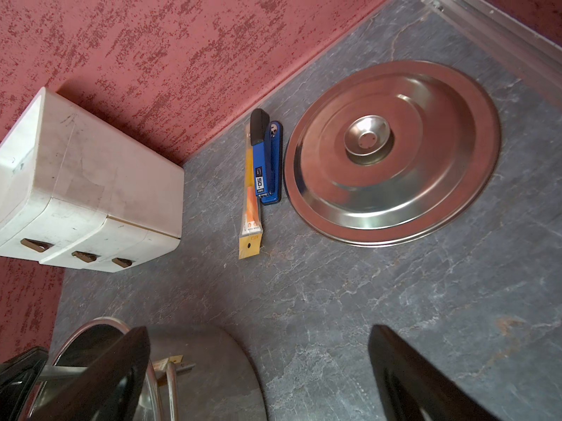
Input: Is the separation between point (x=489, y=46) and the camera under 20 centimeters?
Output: no
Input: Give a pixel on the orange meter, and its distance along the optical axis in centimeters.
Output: I can't tell, because I don't see any orange meter.
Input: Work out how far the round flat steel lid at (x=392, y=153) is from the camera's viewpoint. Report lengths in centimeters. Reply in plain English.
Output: Approximately 31.7 centimeters.
